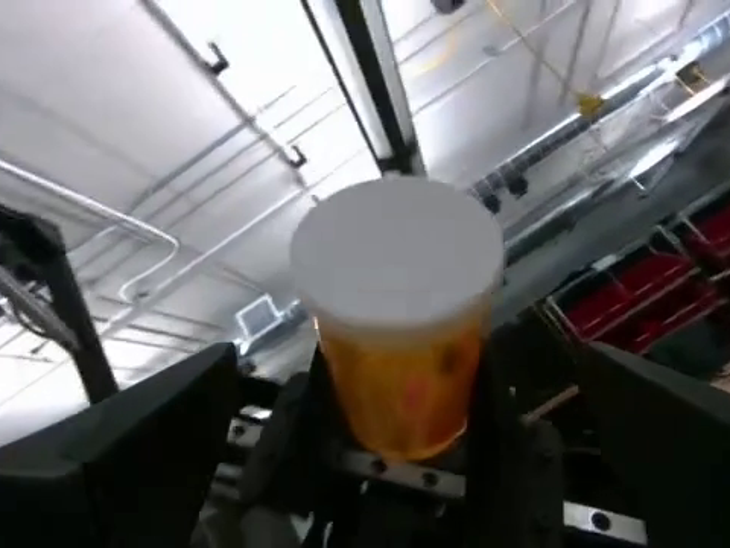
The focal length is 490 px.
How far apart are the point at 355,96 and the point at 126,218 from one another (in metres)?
1.742

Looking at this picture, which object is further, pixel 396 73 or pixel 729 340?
pixel 729 340

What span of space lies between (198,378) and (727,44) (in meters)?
5.204

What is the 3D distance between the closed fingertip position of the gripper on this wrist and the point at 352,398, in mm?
28

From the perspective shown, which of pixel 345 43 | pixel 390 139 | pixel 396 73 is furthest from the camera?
pixel 390 139

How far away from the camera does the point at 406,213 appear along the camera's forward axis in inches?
4.33

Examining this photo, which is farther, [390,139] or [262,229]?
[262,229]

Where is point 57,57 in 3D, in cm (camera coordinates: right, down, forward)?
(-126.4, -88.9, 198.1)

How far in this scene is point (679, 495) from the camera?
77mm

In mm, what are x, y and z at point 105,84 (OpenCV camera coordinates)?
(-1169, -852, 2182)

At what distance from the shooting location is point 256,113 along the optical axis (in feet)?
9.006

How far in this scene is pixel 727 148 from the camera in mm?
4687

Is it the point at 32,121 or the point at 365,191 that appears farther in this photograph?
the point at 32,121

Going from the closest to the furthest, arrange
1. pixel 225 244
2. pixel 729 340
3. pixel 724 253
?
pixel 729 340 → pixel 225 244 → pixel 724 253

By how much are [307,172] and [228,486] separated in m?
3.295

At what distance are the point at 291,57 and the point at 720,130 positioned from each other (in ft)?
14.881

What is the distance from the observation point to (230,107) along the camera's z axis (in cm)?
262.7

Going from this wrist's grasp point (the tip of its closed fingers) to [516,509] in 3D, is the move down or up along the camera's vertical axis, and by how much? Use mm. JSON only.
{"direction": "down", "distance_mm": 54}

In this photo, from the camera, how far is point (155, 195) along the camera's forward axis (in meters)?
2.849

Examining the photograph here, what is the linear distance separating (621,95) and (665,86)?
1.670 feet

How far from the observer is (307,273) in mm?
105

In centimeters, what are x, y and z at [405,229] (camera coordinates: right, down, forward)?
(0.9, -1.0, 10.8)

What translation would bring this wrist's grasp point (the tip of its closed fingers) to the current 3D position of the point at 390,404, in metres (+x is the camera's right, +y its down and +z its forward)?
(-0.003, 0.014, 0.014)

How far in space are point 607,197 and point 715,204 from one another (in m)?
0.993

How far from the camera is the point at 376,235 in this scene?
108 millimetres

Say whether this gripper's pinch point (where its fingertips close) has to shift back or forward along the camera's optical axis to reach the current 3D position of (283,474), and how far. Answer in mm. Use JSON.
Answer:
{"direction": "forward", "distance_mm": 56}

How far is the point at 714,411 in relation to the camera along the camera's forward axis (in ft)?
0.235
